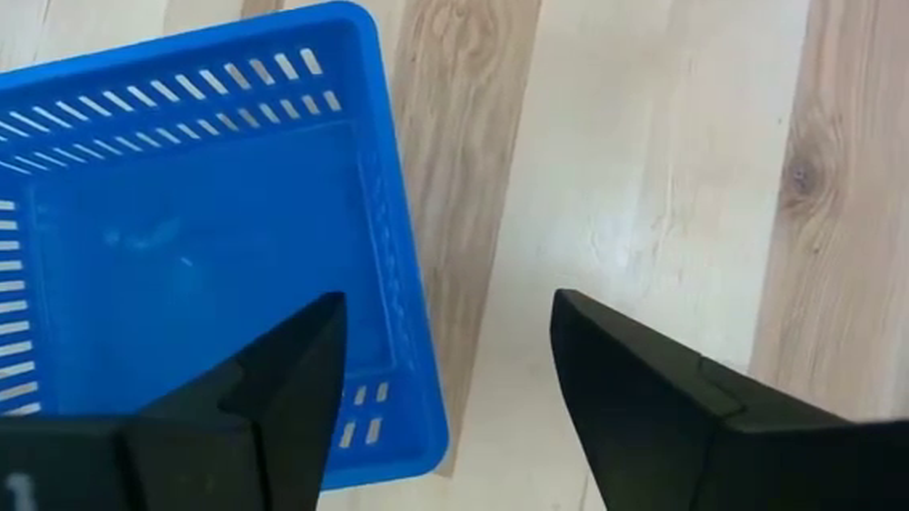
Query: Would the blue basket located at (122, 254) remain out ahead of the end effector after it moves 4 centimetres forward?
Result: Yes.
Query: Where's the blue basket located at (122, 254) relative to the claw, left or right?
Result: Left.
